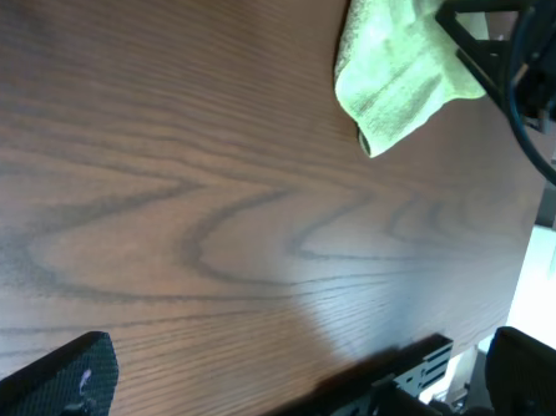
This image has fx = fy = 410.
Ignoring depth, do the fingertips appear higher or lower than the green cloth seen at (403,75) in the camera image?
lower
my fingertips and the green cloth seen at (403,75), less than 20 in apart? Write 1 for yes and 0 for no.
1
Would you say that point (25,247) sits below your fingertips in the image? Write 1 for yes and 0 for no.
0
